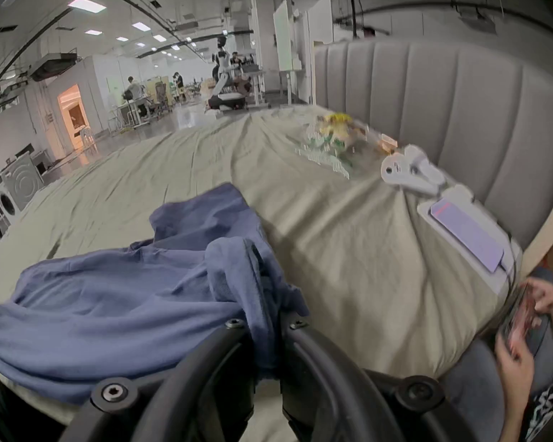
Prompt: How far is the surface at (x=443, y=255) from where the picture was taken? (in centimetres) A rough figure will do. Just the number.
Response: 23

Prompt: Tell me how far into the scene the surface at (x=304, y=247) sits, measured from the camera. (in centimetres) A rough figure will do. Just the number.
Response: 26

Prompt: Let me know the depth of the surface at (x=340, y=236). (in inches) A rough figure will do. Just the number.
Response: 11

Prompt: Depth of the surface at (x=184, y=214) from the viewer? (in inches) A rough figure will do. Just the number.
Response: 12

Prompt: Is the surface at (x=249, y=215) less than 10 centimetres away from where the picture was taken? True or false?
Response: false

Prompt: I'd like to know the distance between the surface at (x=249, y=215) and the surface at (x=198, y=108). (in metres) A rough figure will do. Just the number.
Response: 5.43

